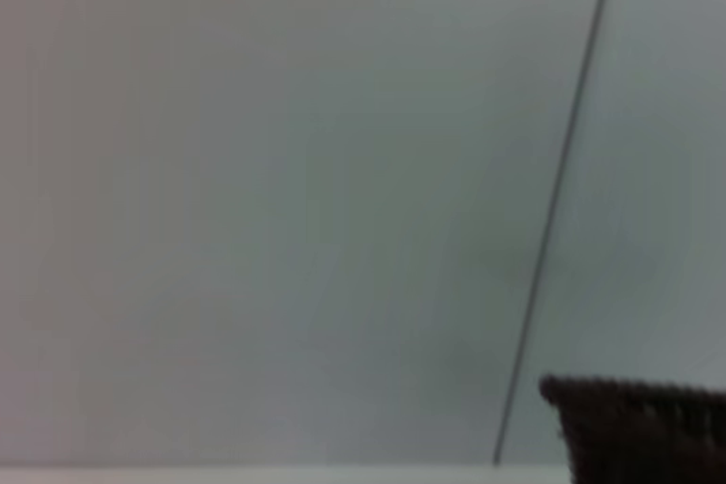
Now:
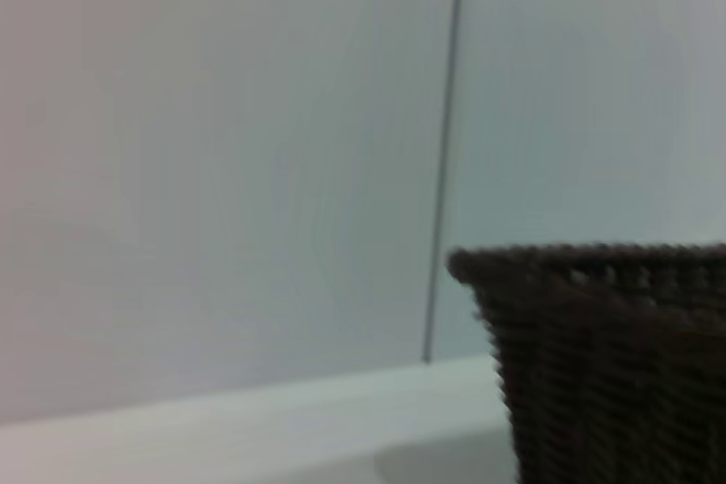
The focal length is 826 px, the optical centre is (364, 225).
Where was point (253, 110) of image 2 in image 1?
[378, 230]
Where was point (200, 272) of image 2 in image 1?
[314, 364]
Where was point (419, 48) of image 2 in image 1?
[526, 190]
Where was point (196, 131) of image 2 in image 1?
[329, 243]
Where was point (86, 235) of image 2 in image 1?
[226, 322]
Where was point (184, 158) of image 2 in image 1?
[315, 265]
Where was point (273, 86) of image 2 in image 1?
[398, 211]
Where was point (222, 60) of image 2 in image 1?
[359, 187]
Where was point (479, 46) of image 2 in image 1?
[578, 193]
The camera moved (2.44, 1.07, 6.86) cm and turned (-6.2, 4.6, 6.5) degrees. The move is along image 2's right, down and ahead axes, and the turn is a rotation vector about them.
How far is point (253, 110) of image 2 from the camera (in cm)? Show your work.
Same point in image 1: (378, 230)
Lens distortion: small
Without the rotation = (378, 230) rotated by (6.2, -4.6, -6.5) degrees = (307, 143)
Shift in x = 307 - 253 = 54 px
Pixels from centre = 307 - 364 = -57 px
Depth = (focal length · move right - pixels from centre · move ahead) / shift = (826 · 2.44 - (-57) · 6.86) / 54 = (2015.44 - (-391.02)) / 54 = 2406.46 / 54 = 44.6 cm
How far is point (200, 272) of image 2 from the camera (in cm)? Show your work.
Same point in image 1: (314, 364)
Lens distortion: small
Without the rotation = (314, 364) rotated by (6.2, -4.6, -6.5) degrees = (259, 283)
Shift in x = 259 - 200 = 59 px
Pixels from centre = 259 - 364 = -105 px
Depth = (focal length · move right - pixels from centre · move ahead) / shift = (826 · 2.44 - (-105) · 6.86) / 59 = (2015.44 - (-720.3)) / 59 = 2735.74 / 59 = 46.4 cm
